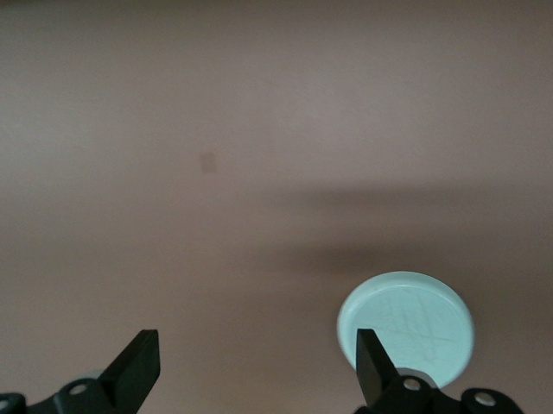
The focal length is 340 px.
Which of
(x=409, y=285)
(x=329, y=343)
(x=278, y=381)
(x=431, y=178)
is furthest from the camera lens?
(x=278, y=381)

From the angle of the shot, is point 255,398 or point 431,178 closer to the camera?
point 431,178

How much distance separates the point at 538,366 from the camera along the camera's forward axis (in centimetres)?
44.2

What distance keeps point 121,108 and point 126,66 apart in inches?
2.33

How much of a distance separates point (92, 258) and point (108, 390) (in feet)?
1.715

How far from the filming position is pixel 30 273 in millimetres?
605

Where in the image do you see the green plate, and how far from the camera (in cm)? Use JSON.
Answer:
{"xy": [407, 332], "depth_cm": 45.9}

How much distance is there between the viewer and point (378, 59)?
40.5 centimetres

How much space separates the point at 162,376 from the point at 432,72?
62.9 cm

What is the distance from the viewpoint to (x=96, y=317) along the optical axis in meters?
0.592

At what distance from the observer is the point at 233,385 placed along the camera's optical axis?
557 mm

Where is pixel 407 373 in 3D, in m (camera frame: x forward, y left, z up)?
(0.484, -0.187, -0.238)

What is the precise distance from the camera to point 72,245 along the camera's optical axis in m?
0.569

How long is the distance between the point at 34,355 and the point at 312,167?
0.653 metres

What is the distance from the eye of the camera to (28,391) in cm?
67.2

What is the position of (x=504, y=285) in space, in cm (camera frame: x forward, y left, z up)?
(42.9, -29.1, -9.7)

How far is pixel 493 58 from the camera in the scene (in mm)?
378
